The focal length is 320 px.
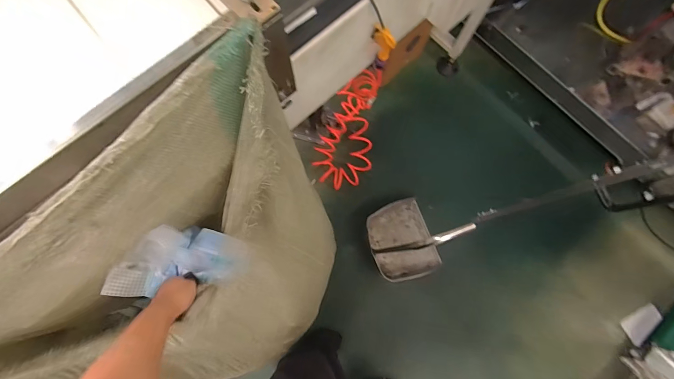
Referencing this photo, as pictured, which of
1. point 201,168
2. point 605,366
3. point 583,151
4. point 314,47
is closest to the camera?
point 201,168

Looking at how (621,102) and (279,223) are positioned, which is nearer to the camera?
(279,223)

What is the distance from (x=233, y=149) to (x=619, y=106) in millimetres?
1474

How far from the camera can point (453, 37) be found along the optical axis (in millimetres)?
1271

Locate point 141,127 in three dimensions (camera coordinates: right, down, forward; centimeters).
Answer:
(-24.5, -7.8, 40.7)

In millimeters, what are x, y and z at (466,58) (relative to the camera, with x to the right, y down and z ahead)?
(616, -623, 1540)

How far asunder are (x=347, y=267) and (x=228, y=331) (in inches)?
23.53

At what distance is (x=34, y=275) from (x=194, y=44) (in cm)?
37.6

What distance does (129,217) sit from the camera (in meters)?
0.476

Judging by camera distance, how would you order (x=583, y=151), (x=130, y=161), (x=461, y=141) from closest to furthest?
(x=130, y=161), (x=583, y=151), (x=461, y=141)

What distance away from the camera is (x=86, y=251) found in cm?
46.5

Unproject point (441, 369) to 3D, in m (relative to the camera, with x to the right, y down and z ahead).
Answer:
(0.383, 0.661, 1.190)

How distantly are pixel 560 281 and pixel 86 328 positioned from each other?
1.567 meters

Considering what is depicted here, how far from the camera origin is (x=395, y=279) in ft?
4.115

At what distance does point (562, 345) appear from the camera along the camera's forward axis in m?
1.243

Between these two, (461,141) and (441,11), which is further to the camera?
(461,141)

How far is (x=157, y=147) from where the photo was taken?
1.454 feet

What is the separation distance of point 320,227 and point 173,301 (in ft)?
1.087

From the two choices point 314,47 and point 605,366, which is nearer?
point 314,47

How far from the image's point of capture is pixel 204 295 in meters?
0.565

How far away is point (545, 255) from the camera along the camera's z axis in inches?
51.83

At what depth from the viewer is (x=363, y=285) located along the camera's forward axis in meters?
1.252

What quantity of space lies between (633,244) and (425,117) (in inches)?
39.74
